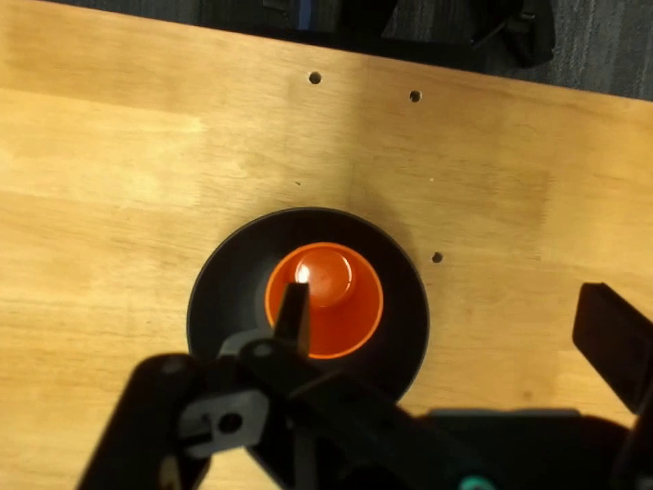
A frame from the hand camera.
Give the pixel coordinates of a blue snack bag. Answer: This photo doesn't show any blue snack bag.
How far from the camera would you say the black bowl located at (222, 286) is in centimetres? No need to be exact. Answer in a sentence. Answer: Seen from the camera, the black bowl located at (222, 286) lies at a depth of 39 cm.
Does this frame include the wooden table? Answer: Yep
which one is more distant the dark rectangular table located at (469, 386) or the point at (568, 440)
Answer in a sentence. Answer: I'd need a view that shows the dark rectangular table, and this one doesn't.
